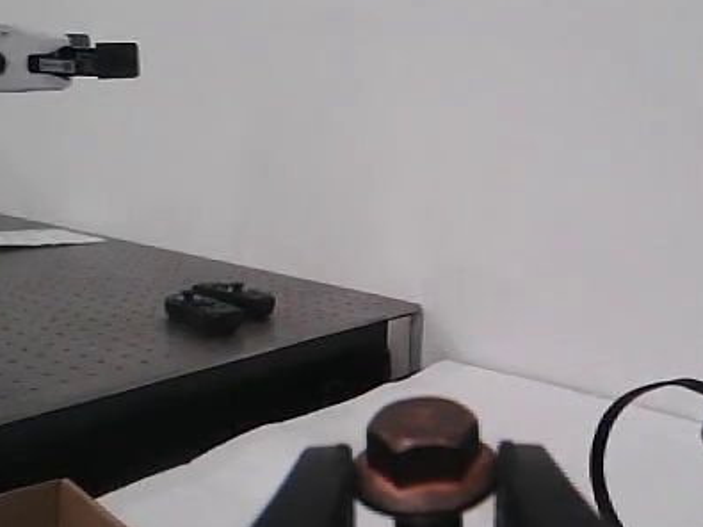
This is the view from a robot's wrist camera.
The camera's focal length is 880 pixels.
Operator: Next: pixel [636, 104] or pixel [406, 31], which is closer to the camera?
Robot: pixel [636, 104]
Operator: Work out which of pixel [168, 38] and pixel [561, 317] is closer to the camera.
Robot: pixel [561, 317]
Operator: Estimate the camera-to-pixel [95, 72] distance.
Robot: 813 millimeters
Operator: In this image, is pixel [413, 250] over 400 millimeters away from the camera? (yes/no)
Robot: yes
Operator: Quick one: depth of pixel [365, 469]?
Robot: 115 millimeters
